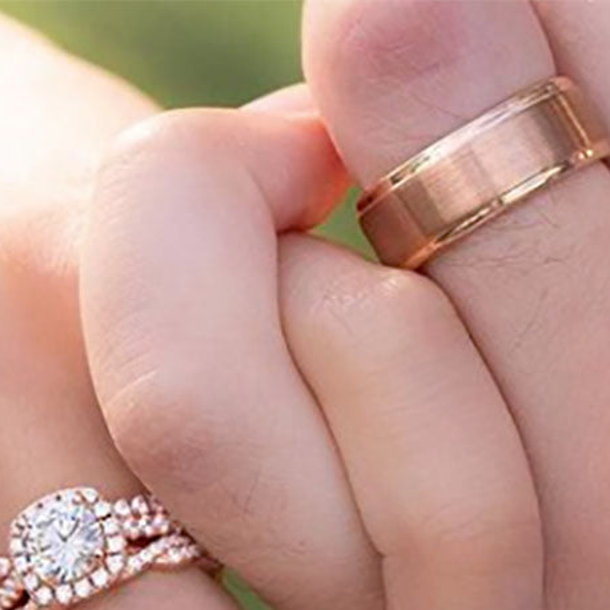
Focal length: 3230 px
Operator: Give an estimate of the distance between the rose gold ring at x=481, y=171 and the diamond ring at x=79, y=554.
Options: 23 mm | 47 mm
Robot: 47 mm
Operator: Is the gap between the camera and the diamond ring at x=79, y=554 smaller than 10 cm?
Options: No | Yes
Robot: No
